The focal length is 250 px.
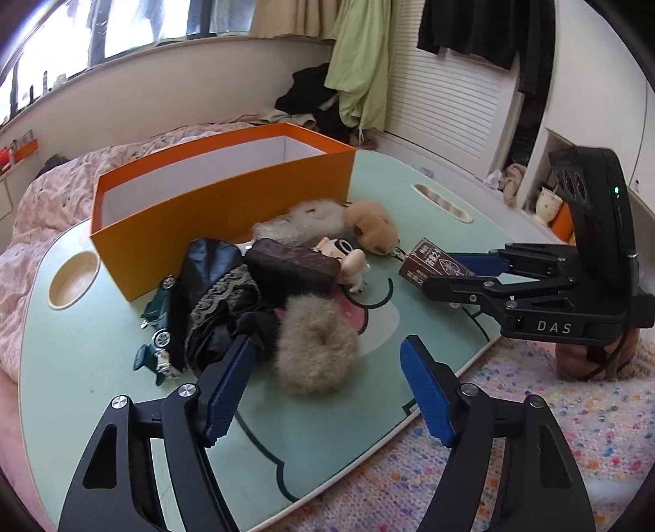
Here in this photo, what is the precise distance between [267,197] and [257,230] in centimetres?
3.2

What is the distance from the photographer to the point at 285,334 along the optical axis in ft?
0.396

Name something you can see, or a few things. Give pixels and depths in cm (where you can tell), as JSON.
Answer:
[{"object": "empty orange box", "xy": [220, 213], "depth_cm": 16.3}, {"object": "white fur scrunchie", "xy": [319, 217], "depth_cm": 19.8}, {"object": "card box", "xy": [430, 262], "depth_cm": 16.7}, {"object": "beige fur scrunchie", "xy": [315, 348], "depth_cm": 11.8}, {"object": "speckled rug", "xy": [604, 436]}]

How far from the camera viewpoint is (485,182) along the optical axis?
27.13 inches

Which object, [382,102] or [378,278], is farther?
[382,102]

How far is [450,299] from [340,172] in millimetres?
146

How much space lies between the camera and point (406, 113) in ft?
2.827

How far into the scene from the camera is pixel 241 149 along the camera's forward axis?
25.3cm

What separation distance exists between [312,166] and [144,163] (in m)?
0.172

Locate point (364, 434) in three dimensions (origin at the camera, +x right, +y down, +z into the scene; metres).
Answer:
(0.020, 0.085, 0.114)

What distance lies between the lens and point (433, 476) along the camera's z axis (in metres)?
0.096

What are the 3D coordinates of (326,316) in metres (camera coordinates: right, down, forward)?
(0.000, 0.022, 0.128)

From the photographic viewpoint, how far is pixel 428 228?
0.843 ft

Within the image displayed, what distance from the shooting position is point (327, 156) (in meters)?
0.196

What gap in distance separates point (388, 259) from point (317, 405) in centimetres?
13.6

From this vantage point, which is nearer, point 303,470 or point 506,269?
point 303,470

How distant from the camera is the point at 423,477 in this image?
95mm

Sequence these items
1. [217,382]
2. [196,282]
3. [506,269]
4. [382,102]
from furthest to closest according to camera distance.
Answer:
[382,102], [506,269], [196,282], [217,382]
